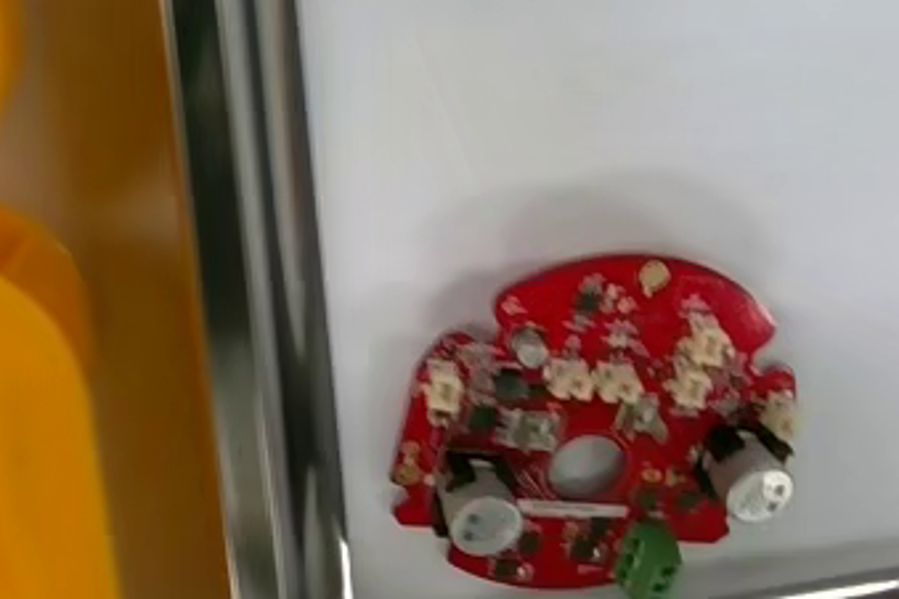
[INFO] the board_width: 3.5 inches
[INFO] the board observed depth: 9.2 inches
